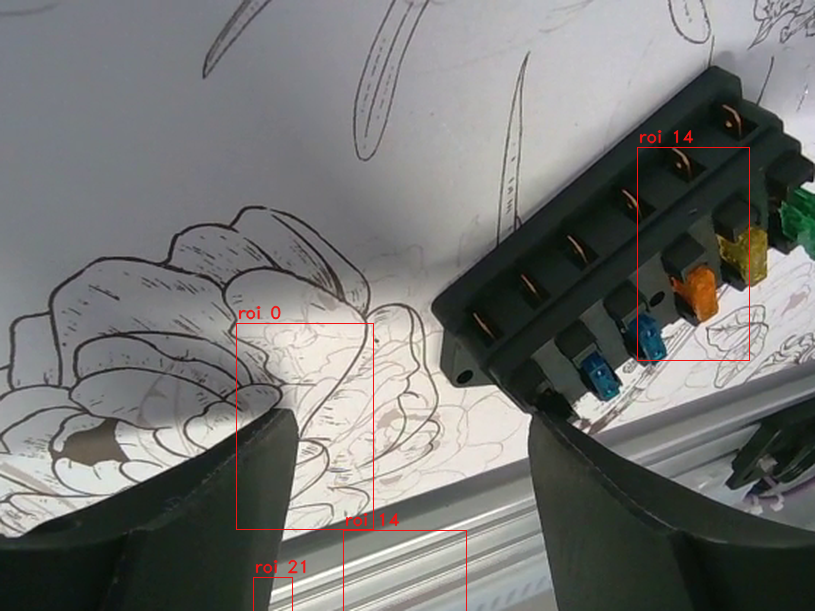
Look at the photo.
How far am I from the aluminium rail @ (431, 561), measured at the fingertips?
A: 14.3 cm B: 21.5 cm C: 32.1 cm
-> A: 14.3 cm
